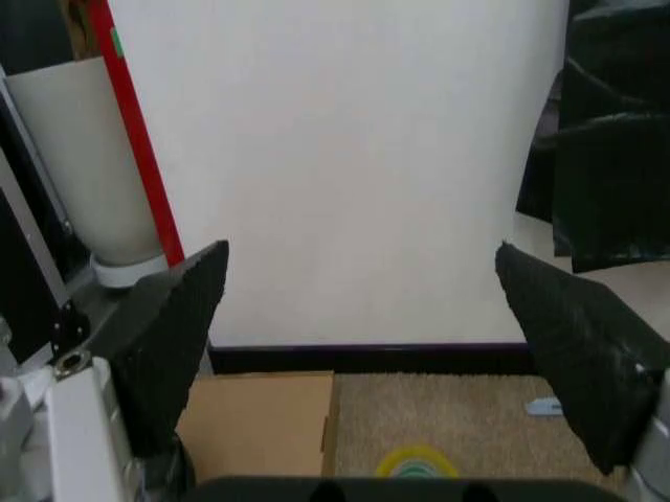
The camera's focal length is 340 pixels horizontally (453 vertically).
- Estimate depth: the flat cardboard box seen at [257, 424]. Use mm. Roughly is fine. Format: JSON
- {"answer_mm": 539}
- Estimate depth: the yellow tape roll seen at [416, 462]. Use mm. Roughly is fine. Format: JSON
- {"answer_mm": 475}
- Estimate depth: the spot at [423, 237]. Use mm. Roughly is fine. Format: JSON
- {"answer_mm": 535}
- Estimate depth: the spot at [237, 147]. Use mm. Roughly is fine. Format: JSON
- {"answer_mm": 534}
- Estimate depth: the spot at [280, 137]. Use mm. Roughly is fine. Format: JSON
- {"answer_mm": 516}
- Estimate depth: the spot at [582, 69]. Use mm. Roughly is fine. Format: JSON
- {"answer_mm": 377}
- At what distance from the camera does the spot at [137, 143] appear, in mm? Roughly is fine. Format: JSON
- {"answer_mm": 727}
